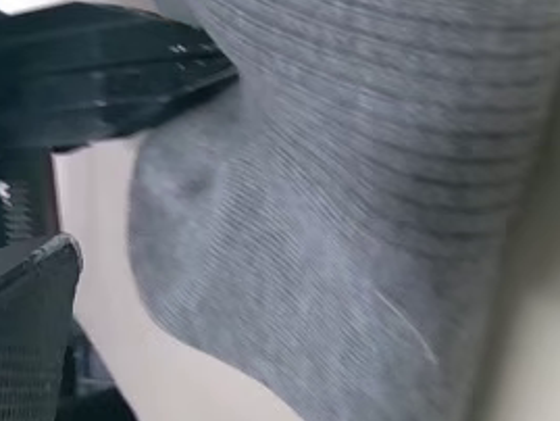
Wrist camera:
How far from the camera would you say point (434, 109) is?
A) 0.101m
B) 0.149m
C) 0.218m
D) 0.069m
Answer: A
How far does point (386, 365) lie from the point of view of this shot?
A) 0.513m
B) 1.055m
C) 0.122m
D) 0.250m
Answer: C
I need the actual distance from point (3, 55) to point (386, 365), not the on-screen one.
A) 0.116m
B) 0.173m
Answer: A
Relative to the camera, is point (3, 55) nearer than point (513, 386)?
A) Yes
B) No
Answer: B
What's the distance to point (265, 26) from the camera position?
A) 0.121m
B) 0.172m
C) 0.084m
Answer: A
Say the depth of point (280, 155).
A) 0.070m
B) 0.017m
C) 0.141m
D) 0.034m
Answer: C
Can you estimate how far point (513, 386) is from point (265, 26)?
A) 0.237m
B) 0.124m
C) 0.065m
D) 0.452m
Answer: C
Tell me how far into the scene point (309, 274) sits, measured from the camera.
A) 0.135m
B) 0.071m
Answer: A
